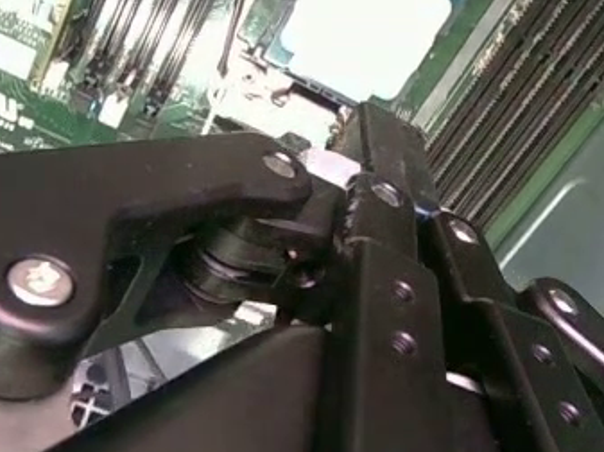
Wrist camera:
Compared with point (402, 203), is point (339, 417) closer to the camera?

Yes

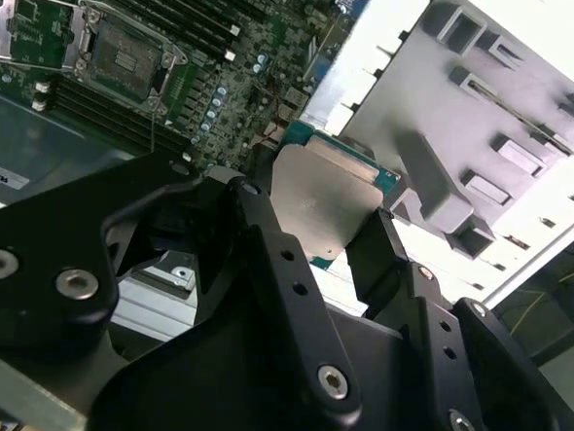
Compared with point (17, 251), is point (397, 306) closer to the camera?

No

